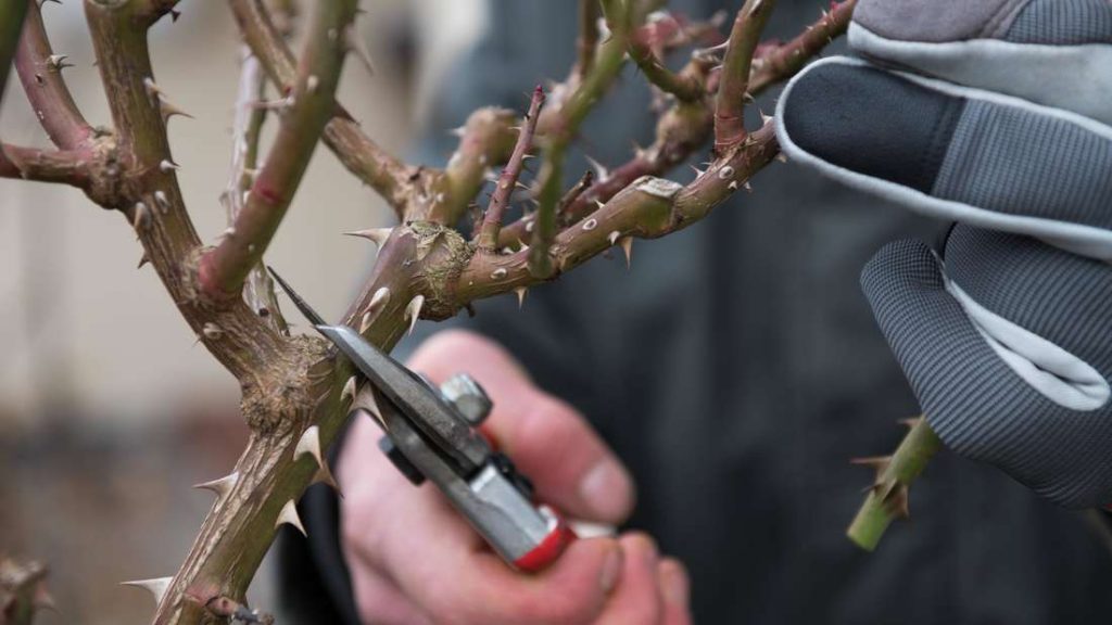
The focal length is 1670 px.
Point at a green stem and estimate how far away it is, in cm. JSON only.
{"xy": [893, 484], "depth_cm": 40.2}
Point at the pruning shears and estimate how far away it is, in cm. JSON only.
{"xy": [451, 449], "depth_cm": 40.2}
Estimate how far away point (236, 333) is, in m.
0.361
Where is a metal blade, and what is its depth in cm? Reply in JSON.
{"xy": [413, 398], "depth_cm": 38.1}
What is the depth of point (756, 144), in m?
0.366
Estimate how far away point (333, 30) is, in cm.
30.0
